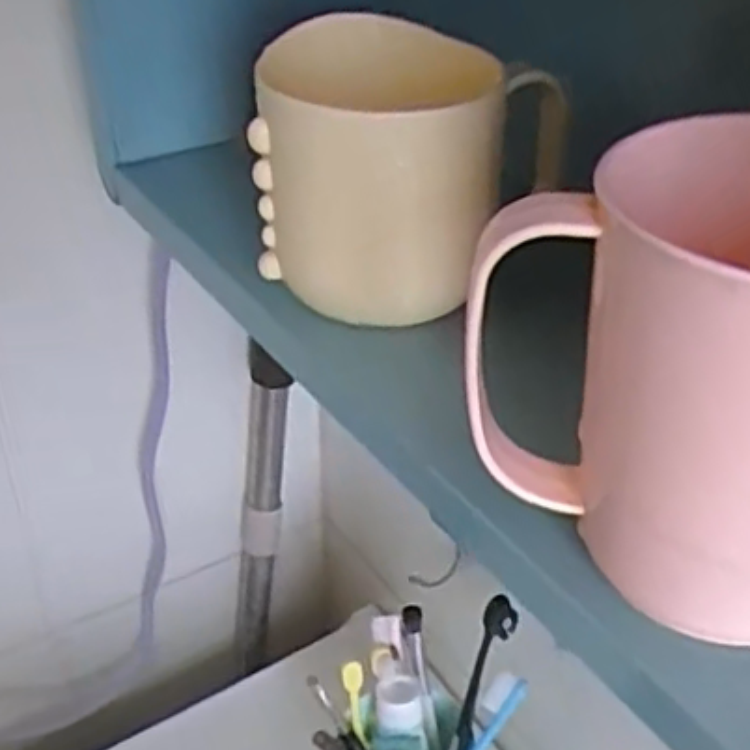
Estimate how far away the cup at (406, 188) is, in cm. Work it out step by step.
Endpoints: (245, 140), (564, 140)
Real span ≈ 10.3 cm
Span in pixels = 564 − 245 = 319 px
Focal length ≈ 1040 px
Distance from the camera = focal length × real span ÷ span in pixels = 1040 × 10.3 ÷ 319 = 33.6 cm
